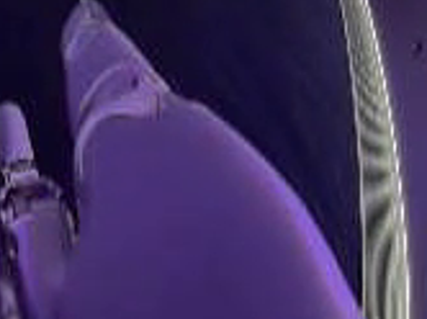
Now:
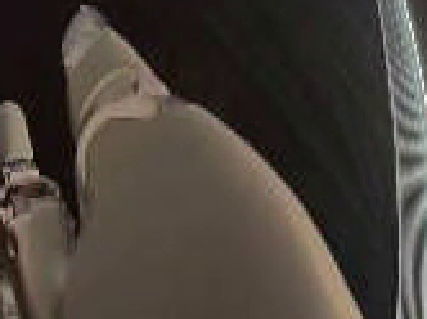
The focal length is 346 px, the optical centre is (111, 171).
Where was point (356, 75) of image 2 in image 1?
[319, 88]
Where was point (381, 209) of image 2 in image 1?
[344, 219]
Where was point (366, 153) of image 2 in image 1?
[329, 164]
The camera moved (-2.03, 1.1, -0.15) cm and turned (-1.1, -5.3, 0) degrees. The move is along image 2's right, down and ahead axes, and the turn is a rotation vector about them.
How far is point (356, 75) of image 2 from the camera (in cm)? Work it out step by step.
Same point in image 1: (319, 88)
Lens distortion: too large to triangulate
Depth ≈ 135.2 cm
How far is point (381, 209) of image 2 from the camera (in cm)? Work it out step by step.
Same point in image 1: (344, 219)
Lens distortion: too large to triangulate
Depth ≈ 115.9 cm
